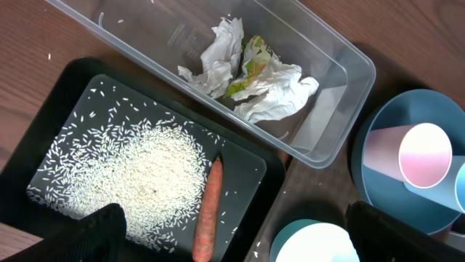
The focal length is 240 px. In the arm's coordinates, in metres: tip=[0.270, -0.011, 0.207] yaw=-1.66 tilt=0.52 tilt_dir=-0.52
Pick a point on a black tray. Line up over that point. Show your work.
Black tray: at (43, 109)
Going straight down, the gripper lands at: (193, 159)
Offset right in the image ≈ -0.152 m
Offset up in the image ≈ 0.055 m
Image right, in the arm's axes = (cos(yaw), sin(yaw)) = (cos(-1.66), sin(-1.66)) = (-0.089, -0.996)
Image up, in the arm's axes = (-sin(yaw), cos(yaw)) = (0.996, -0.089)
Move = offset right × image right + offset up × image up = -0.152 × (-0.089, -0.996) + 0.055 × (0.996, -0.089) = (0.068, 0.146) m
Goal = tip + move = (0.270, -0.011) + (0.068, 0.146) = (0.338, 0.135) m
Distance to move = √(0.068² + 0.146²) = 0.161 m
Lined up already (within 0.02 m)? 0.161 ≥ 0.02, so no
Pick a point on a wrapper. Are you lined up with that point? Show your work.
Wrapper: at (251, 65)
Going straight down, the gripper lands at: (193, 159)
Offset right in the image ≈ 0.057 m
Offset up in the image ≈ 0.108 m
Image right, in the arm's axes = (cos(yaw), sin(yaw)) = (cos(-1.66), sin(-1.66)) = (-0.089, -0.996)
Image up, in the arm's axes = (-sin(yaw), cos(yaw)) = (0.996, -0.089)
Move = offset right × image right + offset up × image up = 0.057 × (-0.089, -0.996) + 0.108 × (0.996, -0.089) = (0.102, -0.066) m
Goal = tip + move = (0.270, -0.011) + (0.102, -0.066) = (0.372, -0.077) m
Distance to move = √(0.102² + (-0.066)²) = 0.121 m
Lined up (within 0.02 m)? 0.121 ≥ 0.02, so no
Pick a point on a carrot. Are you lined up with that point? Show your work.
Carrot: at (208, 211)
Going straight down, the gripper lands at: (193, 159)
Offset right in the image ≈ 0.017 m
Offset up in the image ≈ -0.061 m
Image right, in the arm's axes = (cos(yaw), sin(yaw)) = (cos(-1.66), sin(-1.66)) = (-0.089, -0.996)
Image up, in the arm's axes = (-sin(yaw), cos(yaw)) = (0.996, -0.089)
Move = offset right × image right + offset up × image up = 0.017 × (-0.089, -0.996) + (-0.061) × (0.996, -0.089) = (-0.062, -0.012) m
Goal = tip + move = (0.270, -0.011) + (-0.062, -0.012) = (0.208, -0.023) m
Distance to move = √((-0.062)² + (-0.012)²) = 0.063 m
Lined up (within 0.02 m)? 0.063 ≥ 0.02, so no
